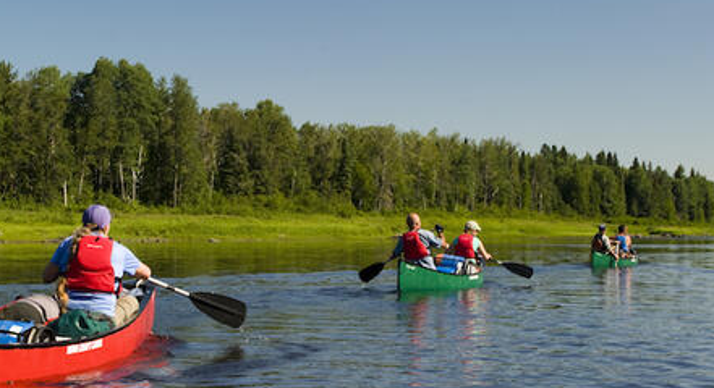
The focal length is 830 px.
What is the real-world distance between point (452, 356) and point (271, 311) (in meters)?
6.53

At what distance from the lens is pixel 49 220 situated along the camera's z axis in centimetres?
5564

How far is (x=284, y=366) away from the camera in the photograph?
11259 mm

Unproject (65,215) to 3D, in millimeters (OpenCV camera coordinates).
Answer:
(-21039, 1546, 57960)

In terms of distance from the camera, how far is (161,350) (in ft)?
41.4

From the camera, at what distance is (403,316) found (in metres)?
17.4

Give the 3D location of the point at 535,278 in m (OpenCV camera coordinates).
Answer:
(5.95, 2.89, 28.53)

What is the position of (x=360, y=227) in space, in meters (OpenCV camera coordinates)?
(0.24, 3.05, 75.53)

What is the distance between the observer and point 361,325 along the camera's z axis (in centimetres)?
1573

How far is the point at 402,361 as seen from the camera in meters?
11.7

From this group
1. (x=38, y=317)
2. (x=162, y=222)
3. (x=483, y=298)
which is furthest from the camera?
(x=162, y=222)

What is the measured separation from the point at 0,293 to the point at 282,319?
7401mm

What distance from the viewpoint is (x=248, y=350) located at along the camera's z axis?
12.6m

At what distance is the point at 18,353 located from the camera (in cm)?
910

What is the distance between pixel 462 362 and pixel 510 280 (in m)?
16.5

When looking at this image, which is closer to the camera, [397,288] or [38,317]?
[38,317]

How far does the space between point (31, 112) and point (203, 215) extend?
18.0 m

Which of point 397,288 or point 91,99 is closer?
point 397,288

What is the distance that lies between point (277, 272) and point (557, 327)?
1403cm

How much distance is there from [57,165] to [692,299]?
60.0 metres

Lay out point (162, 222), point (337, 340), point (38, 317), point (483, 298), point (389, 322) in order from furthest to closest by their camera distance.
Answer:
1. point (162, 222)
2. point (483, 298)
3. point (389, 322)
4. point (337, 340)
5. point (38, 317)

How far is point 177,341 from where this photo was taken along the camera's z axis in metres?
13.5

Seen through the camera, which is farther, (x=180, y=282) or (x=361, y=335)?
(x=180, y=282)
